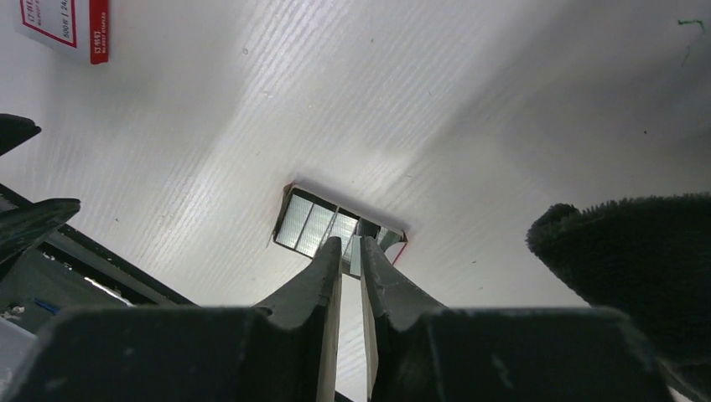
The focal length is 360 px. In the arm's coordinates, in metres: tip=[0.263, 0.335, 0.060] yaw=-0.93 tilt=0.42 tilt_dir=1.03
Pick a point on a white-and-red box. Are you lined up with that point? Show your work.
White-and-red box: pixel (65, 24)
Spot straight below the gripper: (366, 187)
Gap right in the image ≈ -0.139 m
Gap up in the image ≈ 0.078 m
Image right, in the arm's axes = (cos(yaw), sin(yaw)) = (cos(-0.93), sin(-0.93)) = (0.598, -0.802)
Image up, in the arm's axes = (-sin(yaw), cos(yaw)) = (0.802, 0.598)
Move = gap right * image right + gap up * image up = -0.139 * (0.598, -0.802) + 0.078 * (0.802, 0.598) = (-0.021, 0.158) m
New position = tip + move = (0.263, 0.335) + (-0.021, 0.158) = (0.242, 0.493) m
Distance to move = sqrt((-0.021)^2 + 0.158^2) = 0.159 m
Lined up (within 0.02 m)? 0.159 >= 0.02, so no
